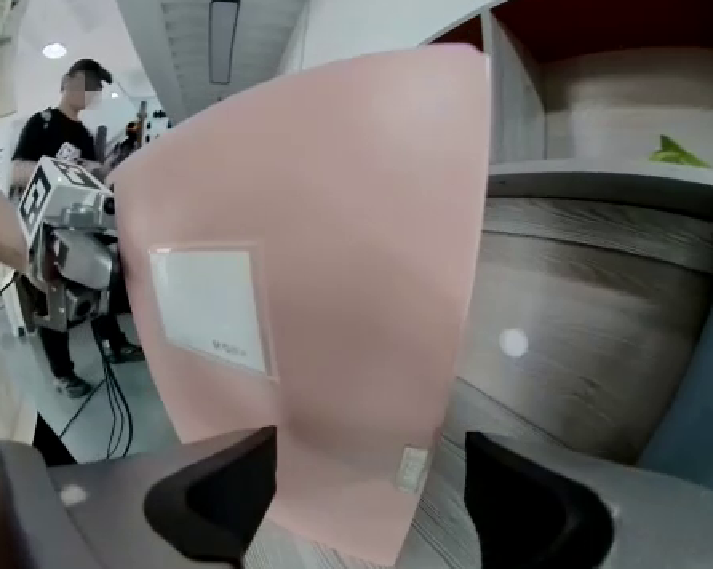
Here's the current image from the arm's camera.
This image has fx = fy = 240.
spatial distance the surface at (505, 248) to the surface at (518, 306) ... 3.6 in
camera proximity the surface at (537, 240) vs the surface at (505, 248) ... the surface at (537, 240)
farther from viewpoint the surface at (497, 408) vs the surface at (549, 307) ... the surface at (497, 408)
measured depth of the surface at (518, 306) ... 12.7 in
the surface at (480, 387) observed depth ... 15.0 in
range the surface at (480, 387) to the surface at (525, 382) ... 3.6 in
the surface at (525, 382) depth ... 12.1 in
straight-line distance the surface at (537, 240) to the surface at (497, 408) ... 10.8 in
